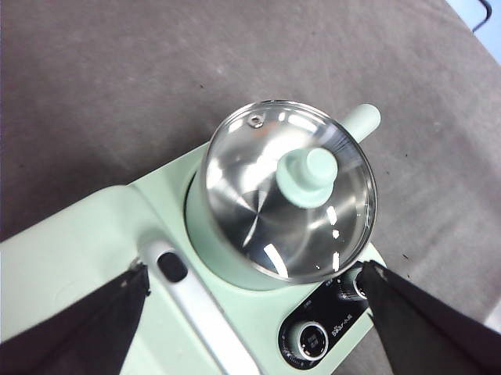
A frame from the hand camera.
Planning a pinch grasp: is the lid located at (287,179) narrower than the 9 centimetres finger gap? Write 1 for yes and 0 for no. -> 0
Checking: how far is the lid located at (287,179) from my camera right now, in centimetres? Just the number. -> 26.9
